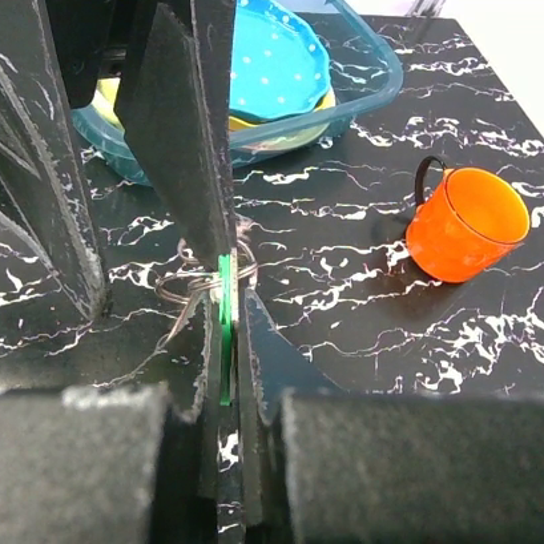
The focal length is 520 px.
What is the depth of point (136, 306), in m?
0.438
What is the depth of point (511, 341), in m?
0.506
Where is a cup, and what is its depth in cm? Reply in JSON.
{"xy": [450, 244], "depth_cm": 48.2}
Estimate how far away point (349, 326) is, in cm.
47.4
